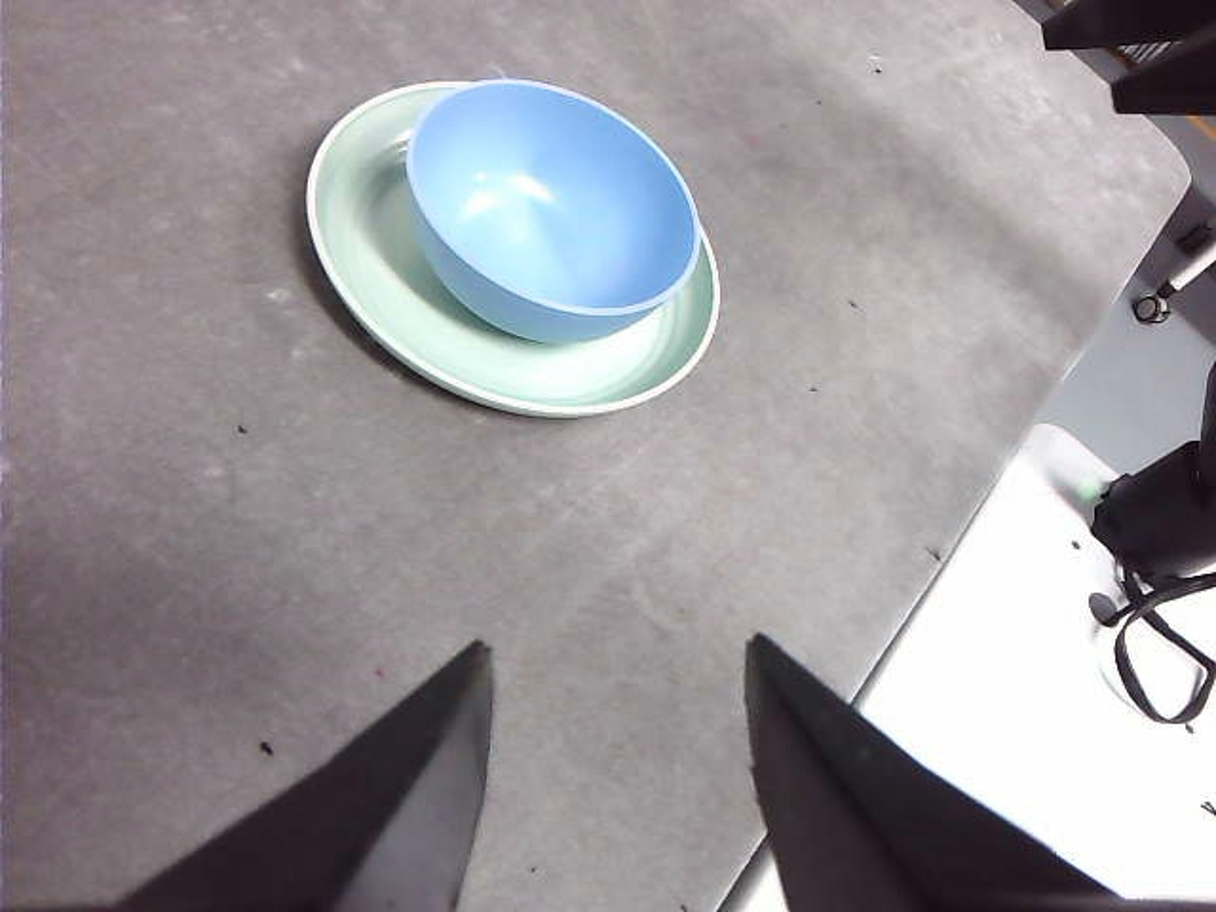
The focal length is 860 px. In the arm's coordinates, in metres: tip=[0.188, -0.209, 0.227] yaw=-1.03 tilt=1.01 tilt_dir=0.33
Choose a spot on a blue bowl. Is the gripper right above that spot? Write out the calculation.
Blue bowl: at (555, 217)
Spot straight below the gripper: (429, 898)
Offset right in the picture ≈ 0.021 m
Offset up in the picture ≈ 0.313 m
Picture right, in the arm's axes = (cos(yaw), sin(yaw)) = (cos(-1.03), sin(-1.03)) = (0.515, -0.857)
Picture up, in the arm's axes = (-sin(yaw), cos(yaw)) = (0.857, 0.515)
Move = offset right · picture right + offset up · picture up = 0.021 · (0.515, -0.857) + 0.313 · (0.857, 0.515) = (0.279, 0.143) m
New position = tip + move = (0.188, -0.209) + (0.279, 0.143) = (0.467, -0.066) m
Length of the move = √(0.279² + 0.143²) = 0.314 m
Lined up (within 0.02 m)? 0.314 ≥ 0.02, so no
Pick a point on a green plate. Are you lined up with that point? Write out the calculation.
Green plate: at (365, 242)
Spot straight below the gripper: (429, 898)
Offset right in the picture ≈ -0.066 m
Offset up in the picture ≈ 0.261 m
Picture right, in the arm's axes = (cos(yaw), sin(yaw)) = (cos(-1.03), sin(-1.03)) = (0.515, -0.857)
Picture up, in the arm's axes = (-sin(yaw), cos(yaw)) = (0.857, 0.515)
Move = offset right · picture right + offset up · picture up = -0.066 · (0.515, -0.857) + 0.261 · (0.857, 0.515) = (0.190, 0.191) m
New position = tip + move = (0.188, -0.209) + (0.190, 0.191) = (0.378, -0.018) m
Length of the move = √(0.190² + 0.191²) = 0.269 m
Lined up (within 0.02 m)? 0.269 ≥ 0.02, so no
